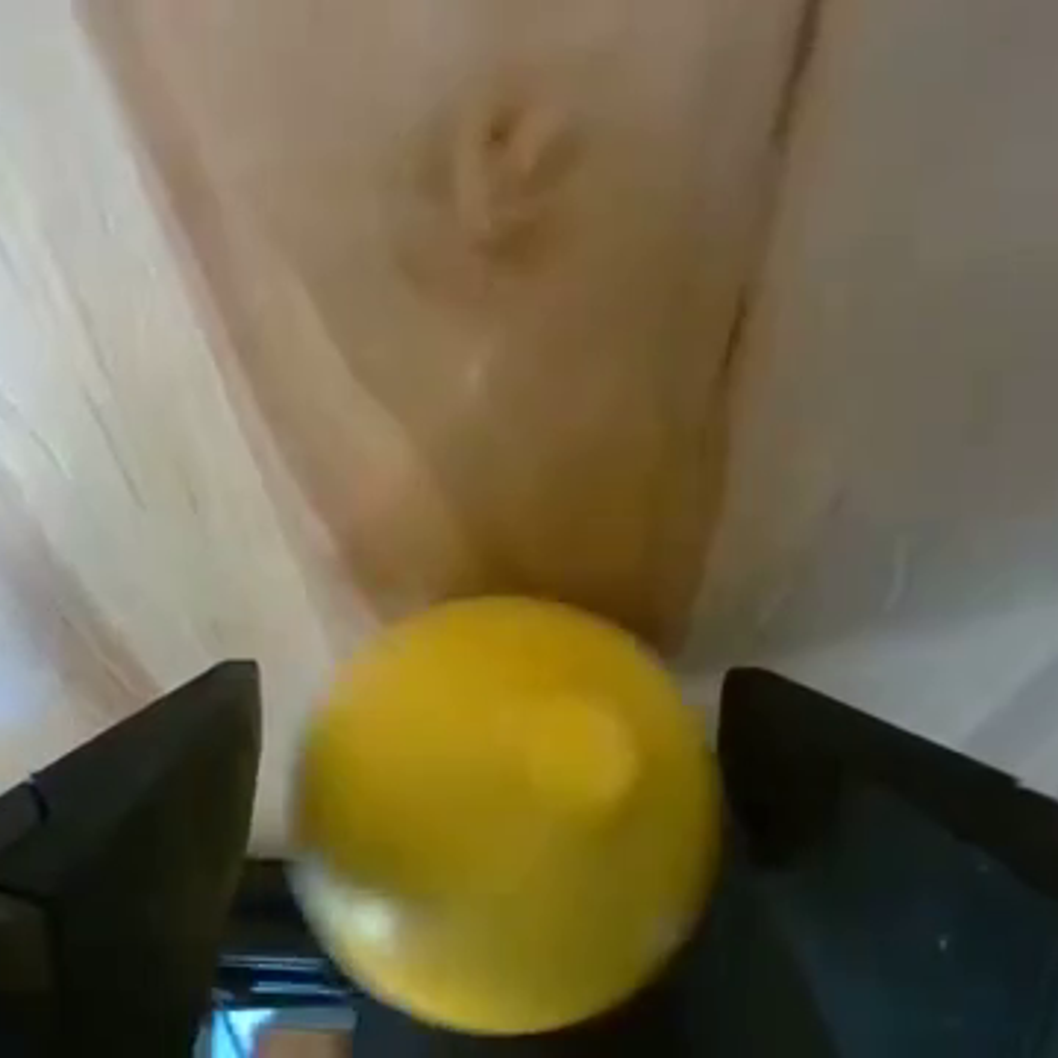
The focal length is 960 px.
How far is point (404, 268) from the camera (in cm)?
6.3
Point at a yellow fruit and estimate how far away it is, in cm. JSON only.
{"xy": [506, 794], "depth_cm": 7.9}
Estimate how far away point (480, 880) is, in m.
0.08
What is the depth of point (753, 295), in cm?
6.4
